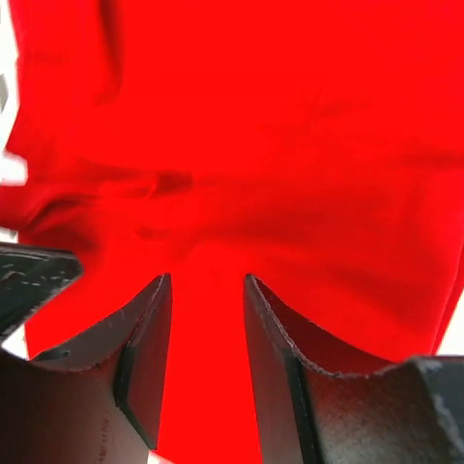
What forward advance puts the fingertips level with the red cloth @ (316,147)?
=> approx. 0.057 m
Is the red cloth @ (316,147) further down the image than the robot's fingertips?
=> nope
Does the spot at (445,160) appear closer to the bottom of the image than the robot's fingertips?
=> nope
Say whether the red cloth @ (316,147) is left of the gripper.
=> nope
